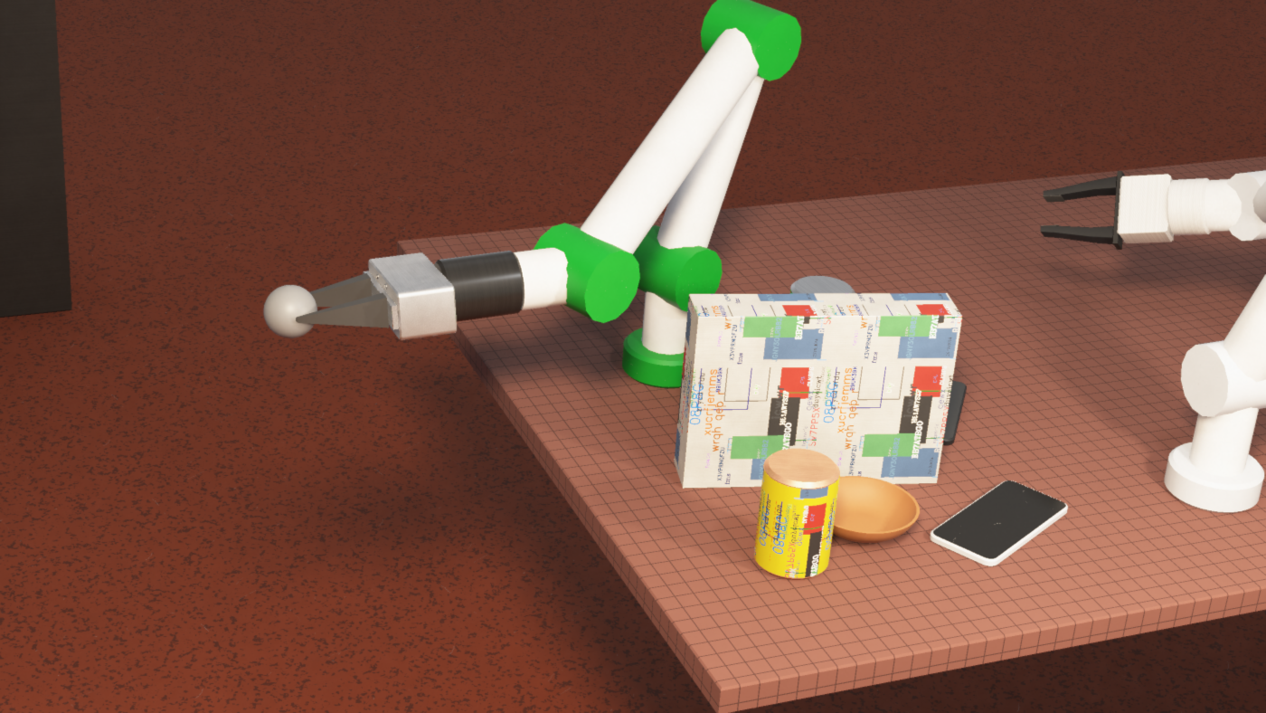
distance from camera to the can @ (796, 513) in centimeters? -> 205
Estimate depth: the bowl @ (873, 509). Give it in centimeters. -> 220
What's the z-distance of the box @ (816, 384) from the camera in centimeters? -> 219
